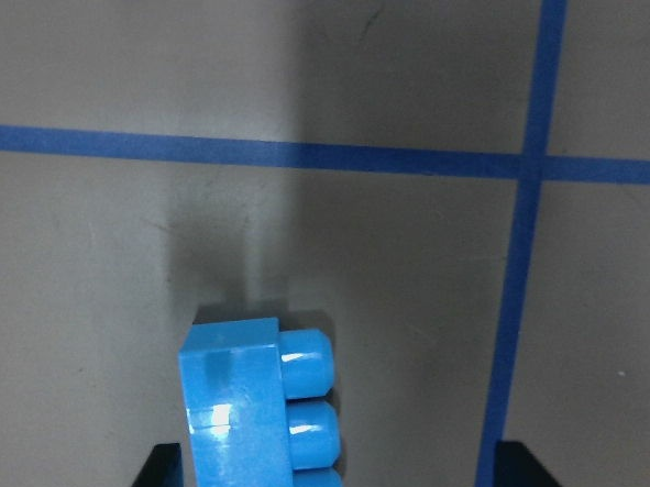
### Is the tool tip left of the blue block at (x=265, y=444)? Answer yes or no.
No.

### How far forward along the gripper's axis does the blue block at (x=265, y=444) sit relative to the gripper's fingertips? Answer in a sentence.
The fingertips would draw even with the blue block at (x=265, y=444) after a forward move of 1.2 in.

